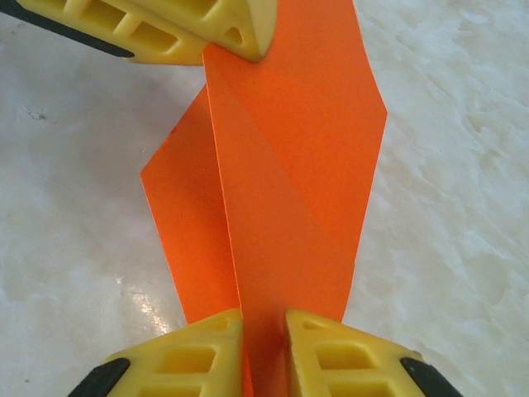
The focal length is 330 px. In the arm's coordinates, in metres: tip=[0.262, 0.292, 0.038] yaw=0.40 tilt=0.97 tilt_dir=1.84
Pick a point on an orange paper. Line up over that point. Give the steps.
Orange paper: pixel (265, 243)
Where the gripper would land: (266, 324)
Offset right in the picture: about -0.002 m
Offset up in the picture: about 0.021 m
Picture right, in the arm's axes = (cos(yaw), sin(yaw)) = (cos(0.40), sin(0.40)) = (0.921, 0.389)
Picture up, in the arm's axes = (-sin(yaw), cos(yaw)) = (-0.389, 0.921)
Move = offset right * picture right + offset up * picture up = -0.002 * (0.921, 0.389) + 0.021 * (-0.389, 0.921) = (-0.010, 0.019) m
New position = tip + move = (0.262, 0.292) + (-0.010, 0.019) = (0.252, 0.311) m
Distance to move = sqrt((-0.010)^2 + 0.019^2) = 0.021 m
Lined up to begin with (within 0.02 m)? 0.021 >= 0.02, so no
